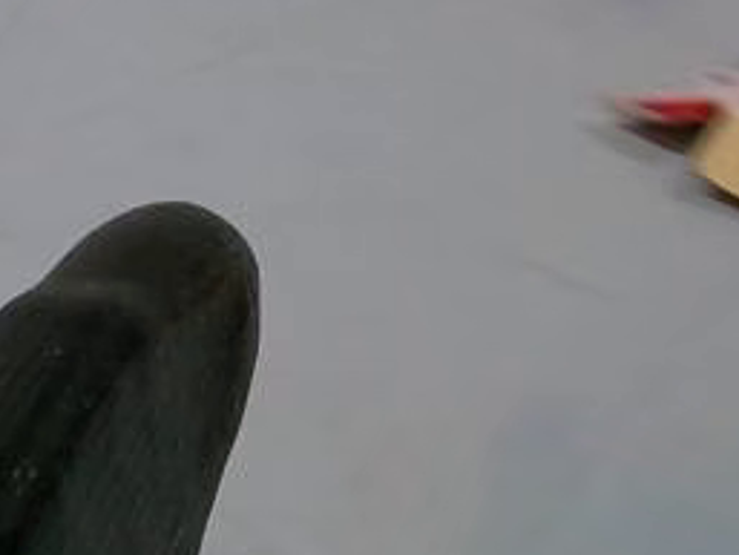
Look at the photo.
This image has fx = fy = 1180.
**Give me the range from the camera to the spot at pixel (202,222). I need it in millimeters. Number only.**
101

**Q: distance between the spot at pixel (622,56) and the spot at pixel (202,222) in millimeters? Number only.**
350

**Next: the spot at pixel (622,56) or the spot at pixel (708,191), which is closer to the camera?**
spot at pixel (708,191)

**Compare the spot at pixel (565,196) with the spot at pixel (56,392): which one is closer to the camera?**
spot at pixel (56,392)

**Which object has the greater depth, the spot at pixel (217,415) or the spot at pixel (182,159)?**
spot at pixel (182,159)

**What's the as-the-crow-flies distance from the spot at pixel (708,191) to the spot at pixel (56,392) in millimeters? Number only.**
295

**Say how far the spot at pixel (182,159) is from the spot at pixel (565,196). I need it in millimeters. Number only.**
121

